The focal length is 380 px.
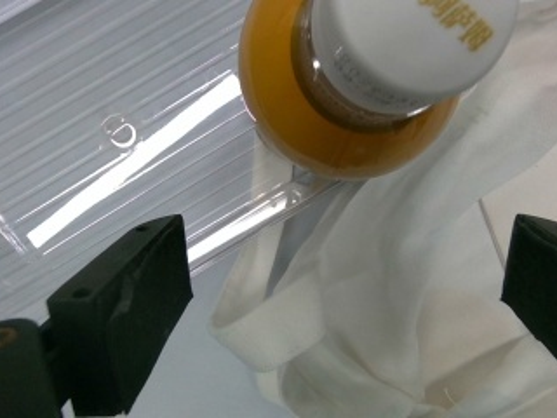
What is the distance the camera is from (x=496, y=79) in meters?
0.163

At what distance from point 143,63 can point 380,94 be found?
0.184 metres

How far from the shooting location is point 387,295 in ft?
0.593

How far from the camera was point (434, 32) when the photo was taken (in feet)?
0.149

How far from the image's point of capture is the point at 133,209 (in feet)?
0.735

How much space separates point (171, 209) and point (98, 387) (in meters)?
0.166

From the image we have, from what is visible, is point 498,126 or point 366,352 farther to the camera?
point 366,352

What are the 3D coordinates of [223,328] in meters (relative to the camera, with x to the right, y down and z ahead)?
(-0.021, 0.046, 0.148)

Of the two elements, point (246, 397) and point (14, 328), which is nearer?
point (14, 328)

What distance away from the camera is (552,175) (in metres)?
0.233

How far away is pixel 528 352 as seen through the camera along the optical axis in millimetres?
227

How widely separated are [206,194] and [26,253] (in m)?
0.107

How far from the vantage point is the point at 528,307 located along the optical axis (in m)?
0.083

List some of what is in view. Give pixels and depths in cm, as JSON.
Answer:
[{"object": "white cap", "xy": [375, 79], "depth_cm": 5.8}]

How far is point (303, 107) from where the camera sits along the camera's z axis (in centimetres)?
9.0

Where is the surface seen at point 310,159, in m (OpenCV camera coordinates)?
(0.009, -0.013, 0.100)

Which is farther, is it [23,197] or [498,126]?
[23,197]

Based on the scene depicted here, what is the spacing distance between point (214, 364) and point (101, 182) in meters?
0.131
